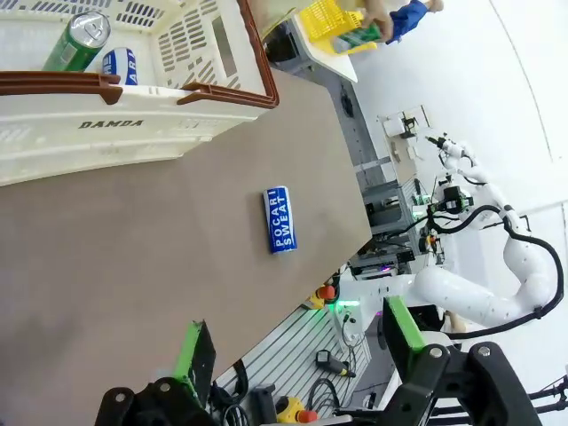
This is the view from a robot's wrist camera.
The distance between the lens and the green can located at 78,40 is 0.233 meters.
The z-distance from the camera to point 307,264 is 0.771 meters.
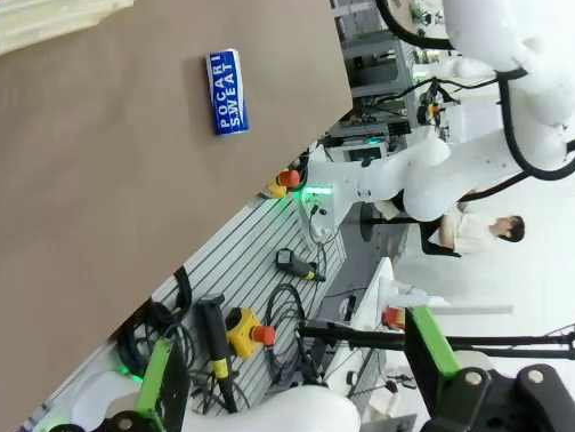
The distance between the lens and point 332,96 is 1.073 meters.
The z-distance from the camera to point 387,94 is 2.870 meters.
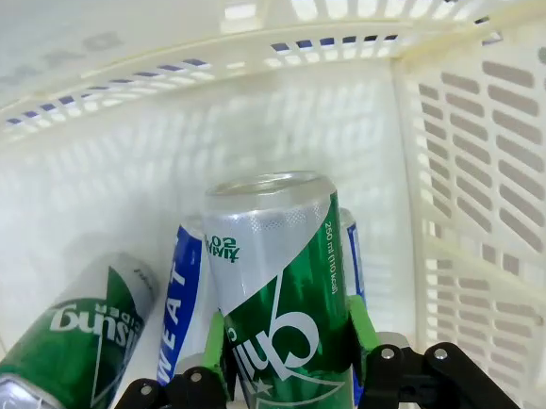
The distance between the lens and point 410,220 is 0.233 meters.
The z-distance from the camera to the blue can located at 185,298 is 0.176 meters.
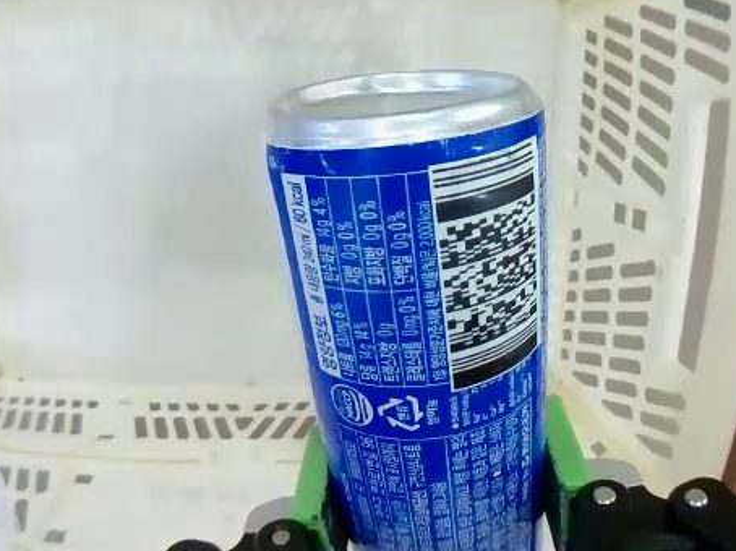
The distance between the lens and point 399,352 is 0.097 meters.
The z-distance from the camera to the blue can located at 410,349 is 0.096 meters.
